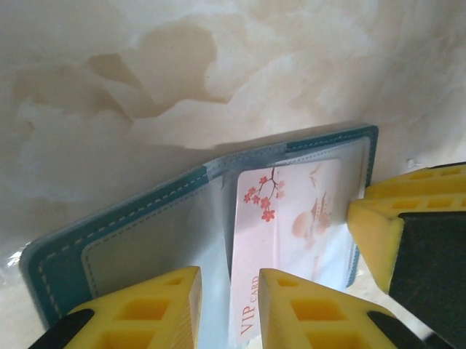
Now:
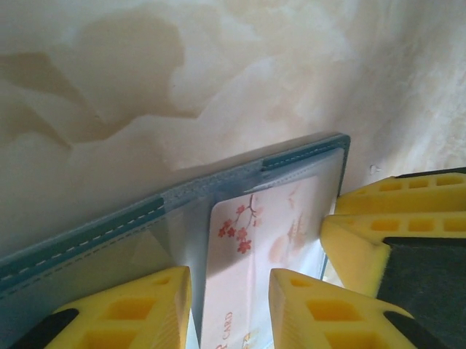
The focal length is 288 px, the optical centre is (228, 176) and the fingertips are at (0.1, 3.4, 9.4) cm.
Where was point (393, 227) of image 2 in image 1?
[412, 205]
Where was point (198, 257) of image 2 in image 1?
[227, 221]
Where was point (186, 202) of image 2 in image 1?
[220, 173]
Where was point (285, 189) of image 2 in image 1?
[306, 167]
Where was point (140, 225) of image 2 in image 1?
[180, 196]
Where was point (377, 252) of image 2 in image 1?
[392, 226]
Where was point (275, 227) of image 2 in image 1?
[298, 203]
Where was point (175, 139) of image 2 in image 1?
[210, 120]
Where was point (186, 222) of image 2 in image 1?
[220, 191]
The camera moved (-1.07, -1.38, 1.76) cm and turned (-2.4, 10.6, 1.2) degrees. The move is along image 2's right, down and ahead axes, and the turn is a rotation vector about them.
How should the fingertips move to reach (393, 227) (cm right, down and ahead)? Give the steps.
Match in image 1: (412, 205)
Lens distortion: small
With the camera's turn undone = (412, 205) rotated by (2.4, -10.6, -1.2) degrees = (344, 188)
Parallax in x = 344 - 393 = -49 px
Pixels from centre = 344 - 228 = 116 px
Depth = (focal length * move right - pixels from centre * move ahead) / parallax = (288 * (-1.07) - 116 * 1.76) / (-49) = (-308.16 - 204.16) / (-49) = -512.32 / (-49) = 10.5 cm
Right of the camera: about 6.2 cm
Down from the camera: about 1.9 cm
Offset = (right, down, depth) - fingertips = (6.2, 1.9, 10.5) - (0.1, 3.4, 9.4) = (6.1, -1.5, 1.1) cm
Between the fingers? no
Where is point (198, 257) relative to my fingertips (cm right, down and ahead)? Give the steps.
Match in image 1: (227, 221)
Lens distortion: small
With the camera's turn undone = (227, 221) rotated by (2.4, -10.6, -1.2) degrees = (174, 210)
Parallax in y = 210 - 257 = -47 px
Pixels from centre = 210 - 176 = 34 px
Depth = (focal length * move down - pixels from centre * move ahead) / parallax = (288 * (-1.38) - 34 * 1.76) / (-47) = (-397.44 - 59.84) / (-47) = -457.28 / (-47) = 9.7 cm
Right of the camera = (x - centre x) * depth / focal length = (198 - 228) * 9.7 / 288 = -1.0 cm
Down from the camera = (y - centre y) * depth / focal length = (257 - 176) * 9.7 / 288 = 2.7 cm
Offset = (right, down, depth) - fingertips = (-1.0, 2.7, 9.7) - (0.1, 3.4, 9.4) = (-1.1, -0.7, 0.3) cm
Between the fingers? maybe
